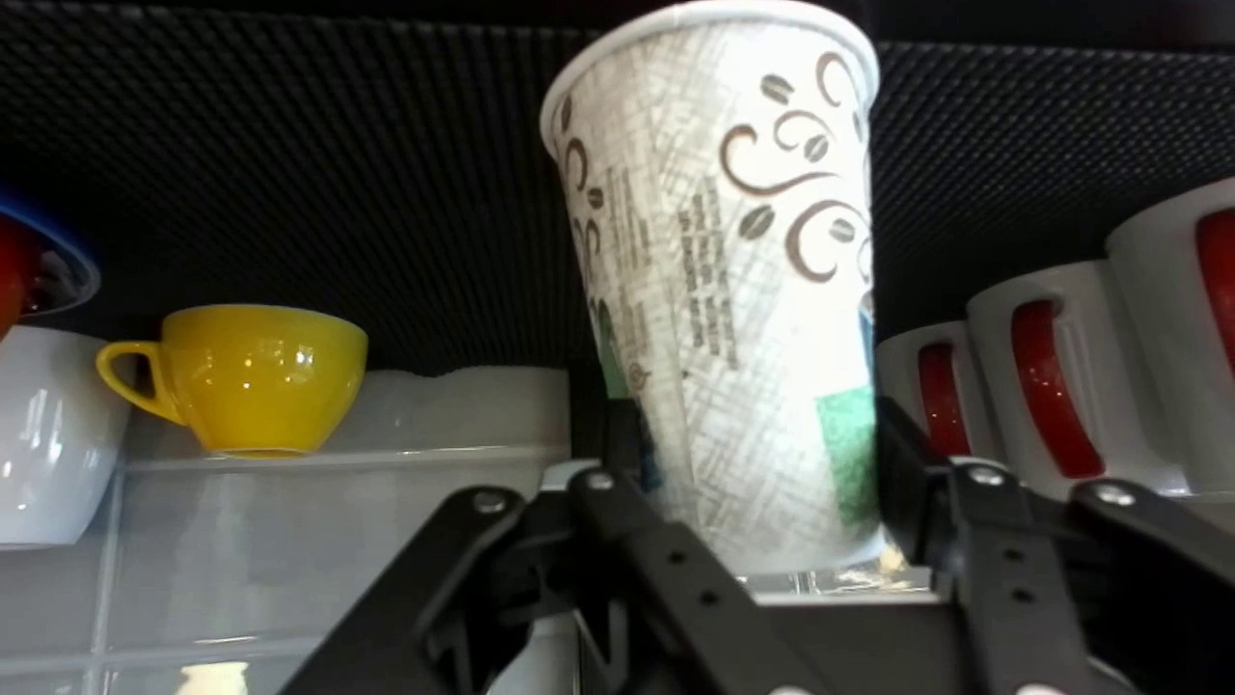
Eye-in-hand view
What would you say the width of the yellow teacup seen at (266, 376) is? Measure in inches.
For the yellow teacup seen at (266, 376), the width is 2.8 inches.
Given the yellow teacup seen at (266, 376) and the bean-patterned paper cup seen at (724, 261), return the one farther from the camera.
Between the yellow teacup seen at (266, 376) and the bean-patterned paper cup seen at (724, 261), the object deeper in the scene is the yellow teacup.
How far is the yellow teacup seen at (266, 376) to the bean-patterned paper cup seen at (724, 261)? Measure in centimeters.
Taking depth into account, the yellow teacup seen at (266, 376) and the bean-patterned paper cup seen at (724, 261) are 26.1 centimeters apart.
